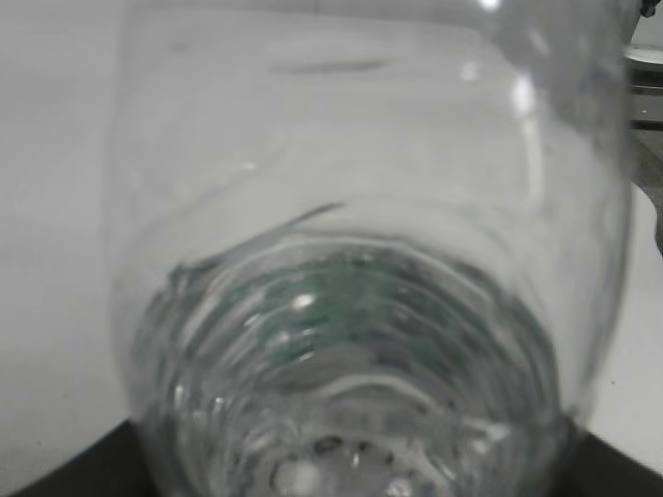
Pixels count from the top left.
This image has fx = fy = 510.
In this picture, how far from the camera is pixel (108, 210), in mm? 259 millimetres
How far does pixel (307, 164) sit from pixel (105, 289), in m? 0.148 metres
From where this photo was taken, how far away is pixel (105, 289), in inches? 8.2 inches
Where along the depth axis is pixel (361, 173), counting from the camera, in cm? 31.4 centimetres
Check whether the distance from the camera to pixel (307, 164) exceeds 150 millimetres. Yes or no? Yes
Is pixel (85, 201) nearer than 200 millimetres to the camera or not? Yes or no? No
